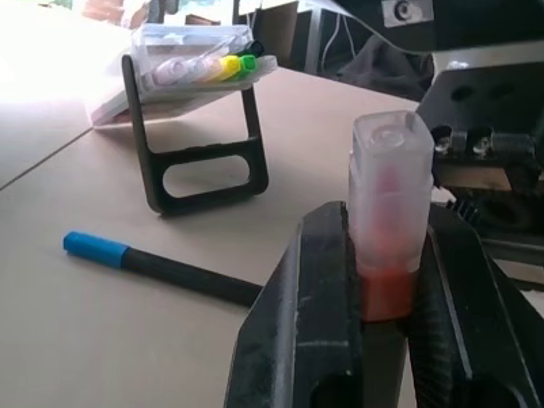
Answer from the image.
**Question:** Which is the more faraway one, the spot at pixel (x=254, y=126) or the orange-red pen at pixel (x=384, y=270)?
**Answer:** The spot at pixel (x=254, y=126).

**Question:** farther from camera: the spot at pixel (x=285, y=210) or the blue pen at pixel (x=156, y=264)?
**Answer:** The spot at pixel (x=285, y=210).

**Question:** Tell which is farther away: the spot at pixel (x=232, y=56) or the spot at pixel (x=384, y=321).
**Answer:** The spot at pixel (x=232, y=56).

**Question:** Which object has the greater depth, the spot at pixel (x=11, y=217) or the spot at pixel (x=377, y=156)?
**Answer:** The spot at pixel (x=11, y=217).

**Question:** Range to the spot at pixel (x=296, y=275)?
**Answer:** 7cm.

**Question:** The spot at pixel (x=296, y=275) to the blue pen at pixel (x=156, y=264), how far?
**Answer:** 22cm.

